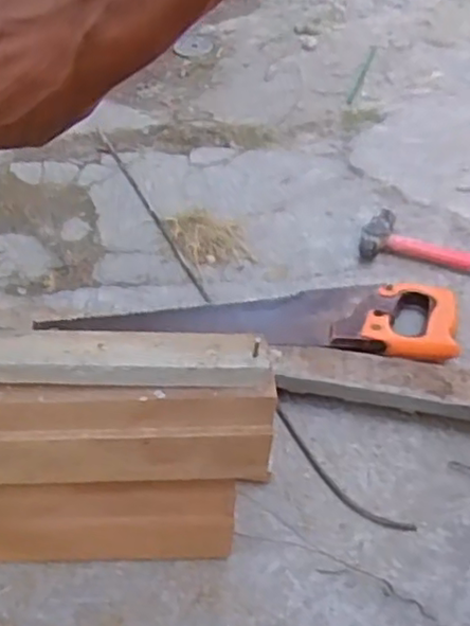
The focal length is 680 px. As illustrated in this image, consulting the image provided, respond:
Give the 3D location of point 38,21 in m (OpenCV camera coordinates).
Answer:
(-0.099, -0.143, 0.338)

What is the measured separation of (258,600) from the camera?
0.631 metres

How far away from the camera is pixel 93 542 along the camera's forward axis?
0.620m

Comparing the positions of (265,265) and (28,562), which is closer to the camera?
(28,562)

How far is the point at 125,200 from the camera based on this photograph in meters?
1.037

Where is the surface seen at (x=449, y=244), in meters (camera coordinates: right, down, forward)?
(0.278, -0.087, 0.987)

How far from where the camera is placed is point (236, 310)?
850 millimetres

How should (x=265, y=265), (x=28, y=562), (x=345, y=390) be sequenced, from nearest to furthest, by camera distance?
(x=28, y=562)
(x=345, y=390)
(x=265, y=265)

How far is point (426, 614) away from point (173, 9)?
55.0 centimetres

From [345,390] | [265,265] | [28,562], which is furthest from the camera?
[265,265]

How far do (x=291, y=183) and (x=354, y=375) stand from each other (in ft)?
1.349

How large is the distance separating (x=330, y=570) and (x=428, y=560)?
0.092 metres

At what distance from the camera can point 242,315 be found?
84.6 cm

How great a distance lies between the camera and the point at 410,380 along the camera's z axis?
77.5cm

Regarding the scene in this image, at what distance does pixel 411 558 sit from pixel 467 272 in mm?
407

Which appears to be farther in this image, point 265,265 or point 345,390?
point 265,265

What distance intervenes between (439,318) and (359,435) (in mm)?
169

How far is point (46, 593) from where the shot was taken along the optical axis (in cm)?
61.3

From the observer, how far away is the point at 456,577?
660 millimetres

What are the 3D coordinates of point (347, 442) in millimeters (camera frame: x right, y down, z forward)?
(118, 143, 762)

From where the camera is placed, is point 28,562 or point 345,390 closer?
point 28,562

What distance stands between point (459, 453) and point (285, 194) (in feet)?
1.597

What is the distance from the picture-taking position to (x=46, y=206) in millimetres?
1039
